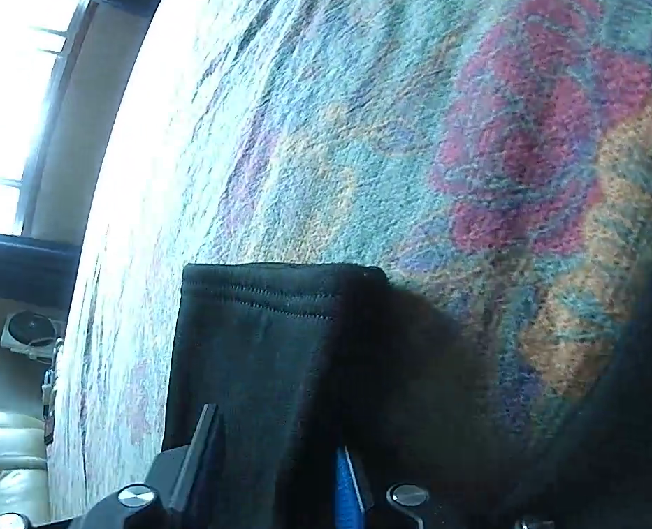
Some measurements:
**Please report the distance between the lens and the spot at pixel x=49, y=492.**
133.6cm

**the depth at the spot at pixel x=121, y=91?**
258.0cm

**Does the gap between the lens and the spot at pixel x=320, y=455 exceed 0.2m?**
no

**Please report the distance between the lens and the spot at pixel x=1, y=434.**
151.0cm

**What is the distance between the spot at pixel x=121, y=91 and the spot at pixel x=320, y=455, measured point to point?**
310.8cm

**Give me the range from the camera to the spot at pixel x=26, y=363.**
230.9cm

